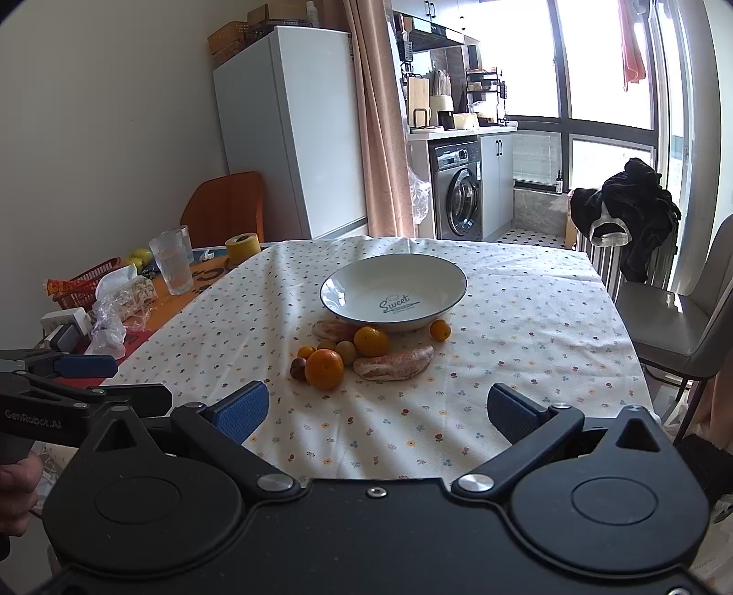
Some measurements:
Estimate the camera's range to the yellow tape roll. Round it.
0.73 meters or so.
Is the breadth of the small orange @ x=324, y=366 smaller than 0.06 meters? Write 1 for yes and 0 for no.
1
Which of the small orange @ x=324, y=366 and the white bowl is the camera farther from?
The white bowl is the farther one.
